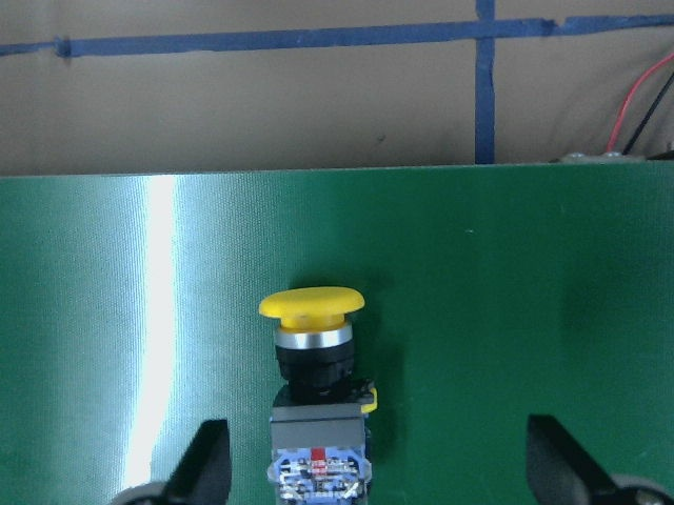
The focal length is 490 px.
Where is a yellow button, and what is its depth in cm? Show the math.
Location: (308, 309)
Edge pixels: (260, 312), (362, 306)
Size in pixels = √((362 − 260)² + (312 − 306)²) = 102 px
Real size ≈ 4.0 cm
Distance = focal length × real size ÷ size in pixels = 490 × 4.0 ÷ 102 = 19.2 cm
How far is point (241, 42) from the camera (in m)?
0.27
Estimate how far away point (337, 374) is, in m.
0.19
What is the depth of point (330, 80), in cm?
27.1
